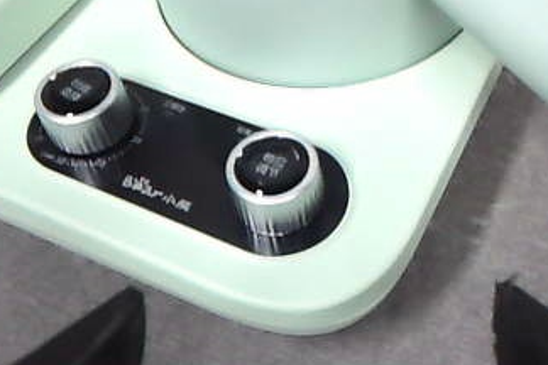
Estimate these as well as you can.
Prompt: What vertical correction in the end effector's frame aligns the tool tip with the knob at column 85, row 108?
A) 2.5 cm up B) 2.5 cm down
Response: B

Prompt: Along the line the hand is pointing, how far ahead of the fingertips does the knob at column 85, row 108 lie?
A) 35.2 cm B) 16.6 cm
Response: B

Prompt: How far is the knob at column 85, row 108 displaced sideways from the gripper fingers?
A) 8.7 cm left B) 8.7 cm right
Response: A

